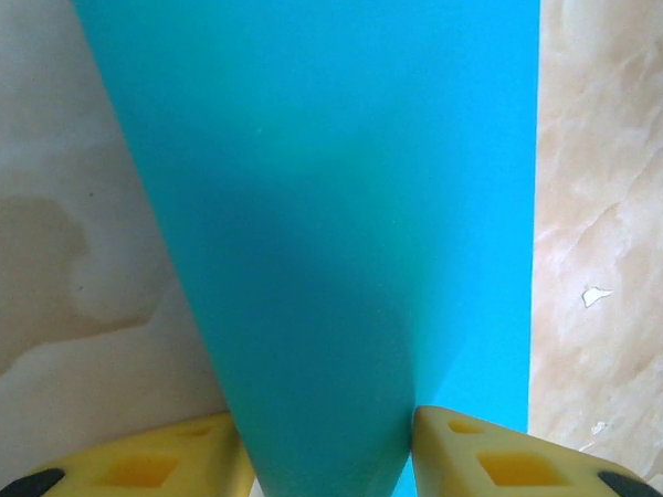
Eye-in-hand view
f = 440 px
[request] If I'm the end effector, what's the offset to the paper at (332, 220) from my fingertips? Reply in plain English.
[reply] Head 0.1 centimetres right, 4.6 centimetres up and 0.2 centimetres forward.
